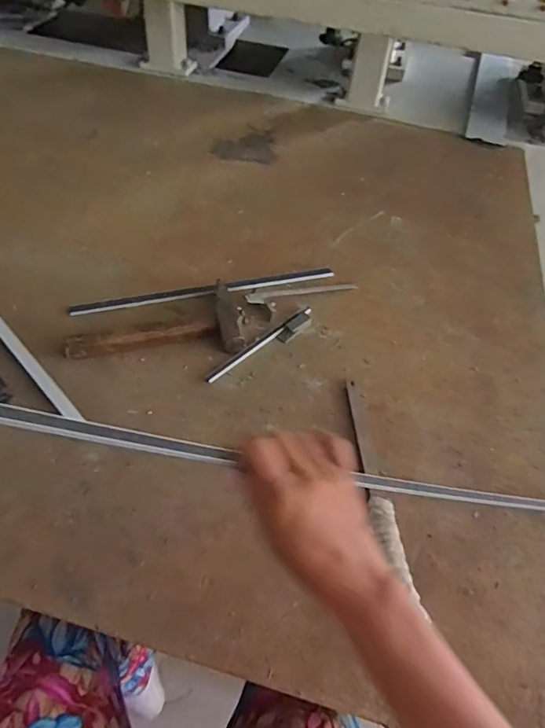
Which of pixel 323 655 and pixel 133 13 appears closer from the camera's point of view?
pixel 323 655

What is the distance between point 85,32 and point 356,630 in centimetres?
168.4

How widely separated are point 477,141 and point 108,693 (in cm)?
121.0

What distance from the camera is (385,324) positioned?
0.75m

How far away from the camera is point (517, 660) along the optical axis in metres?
0.49

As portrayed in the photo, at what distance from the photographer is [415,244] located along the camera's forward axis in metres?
0.87

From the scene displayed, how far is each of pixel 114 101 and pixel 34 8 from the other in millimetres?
518

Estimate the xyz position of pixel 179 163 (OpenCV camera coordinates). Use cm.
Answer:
(-18.8, -40.5, 99.7)

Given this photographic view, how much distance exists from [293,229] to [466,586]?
24.31 inches

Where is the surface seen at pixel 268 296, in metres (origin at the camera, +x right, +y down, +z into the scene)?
(-0.007, -0.103, 0.755)

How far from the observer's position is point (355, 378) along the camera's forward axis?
2.247 ft

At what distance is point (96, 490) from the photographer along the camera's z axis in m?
0.56

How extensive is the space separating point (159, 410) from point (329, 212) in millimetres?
513

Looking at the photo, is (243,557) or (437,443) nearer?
(243,557)

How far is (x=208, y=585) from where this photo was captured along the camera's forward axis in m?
0.49

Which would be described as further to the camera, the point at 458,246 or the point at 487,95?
the point at 487,95

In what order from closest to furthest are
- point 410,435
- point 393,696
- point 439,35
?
point 393,696 → point 410,435 → point 439,35

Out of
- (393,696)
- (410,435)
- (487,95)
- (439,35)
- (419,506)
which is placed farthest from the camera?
(487,95)

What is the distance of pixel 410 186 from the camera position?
3.327ft

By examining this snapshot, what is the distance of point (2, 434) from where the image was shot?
1.884ft

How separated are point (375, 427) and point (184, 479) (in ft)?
0.83

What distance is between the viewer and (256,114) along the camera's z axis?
1.13 meters

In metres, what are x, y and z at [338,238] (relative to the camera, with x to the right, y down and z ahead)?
(0.115, -0.220, 0.870)
